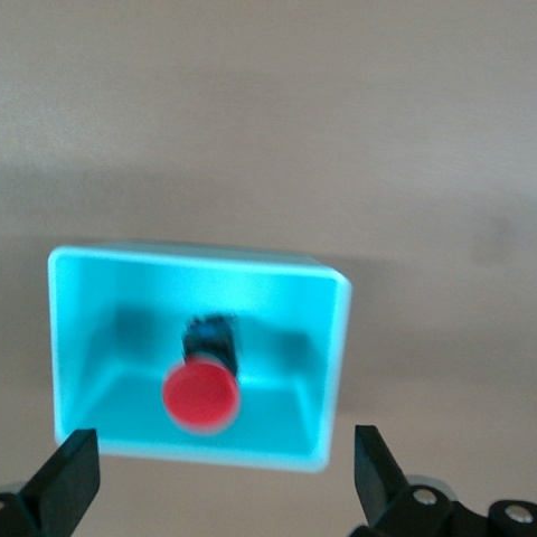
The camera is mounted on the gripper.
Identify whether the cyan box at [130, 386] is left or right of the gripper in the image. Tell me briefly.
Going by the photo, left.

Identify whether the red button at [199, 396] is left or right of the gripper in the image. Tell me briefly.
Going by the photo, left.

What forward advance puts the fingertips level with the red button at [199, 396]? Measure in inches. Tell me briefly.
Close to 2.0 inches.

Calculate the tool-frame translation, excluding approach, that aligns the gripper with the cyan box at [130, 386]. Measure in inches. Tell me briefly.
Go 2.9 inches to the left and 0.9 inches down.

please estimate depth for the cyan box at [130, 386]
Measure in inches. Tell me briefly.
Somewhere near 11.2 inches.

